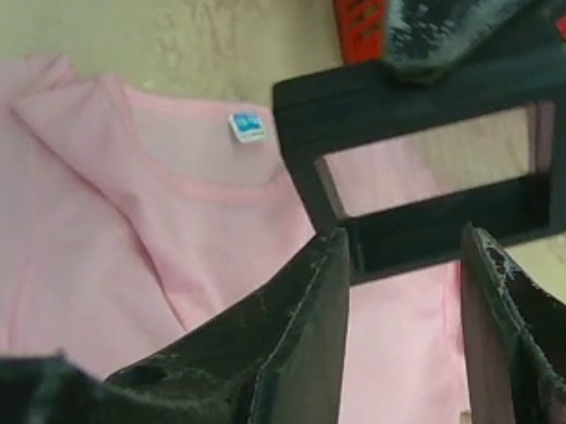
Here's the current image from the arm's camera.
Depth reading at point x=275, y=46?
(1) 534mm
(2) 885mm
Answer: (1)
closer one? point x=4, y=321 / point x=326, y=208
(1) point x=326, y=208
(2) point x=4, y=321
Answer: (1)
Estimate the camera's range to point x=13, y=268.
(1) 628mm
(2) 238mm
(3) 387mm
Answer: (3)
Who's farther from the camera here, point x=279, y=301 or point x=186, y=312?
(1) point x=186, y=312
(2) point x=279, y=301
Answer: (1)
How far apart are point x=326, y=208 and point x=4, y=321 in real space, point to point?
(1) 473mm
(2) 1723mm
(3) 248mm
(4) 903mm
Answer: (3)
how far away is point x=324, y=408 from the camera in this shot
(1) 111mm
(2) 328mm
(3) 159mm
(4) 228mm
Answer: (1)
